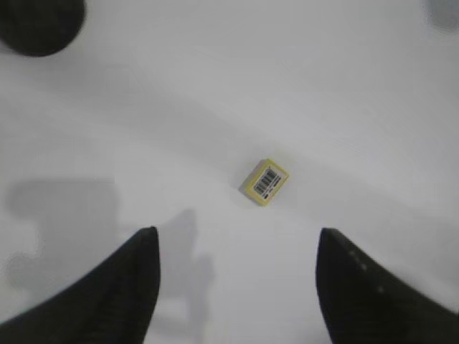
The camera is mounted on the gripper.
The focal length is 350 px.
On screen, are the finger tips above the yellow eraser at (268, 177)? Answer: No.
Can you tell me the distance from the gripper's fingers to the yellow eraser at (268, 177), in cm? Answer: Approximately 14.7 cm.
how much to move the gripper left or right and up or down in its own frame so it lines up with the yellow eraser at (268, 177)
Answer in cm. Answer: 2.6 cm to the right, 3.5 cm down.
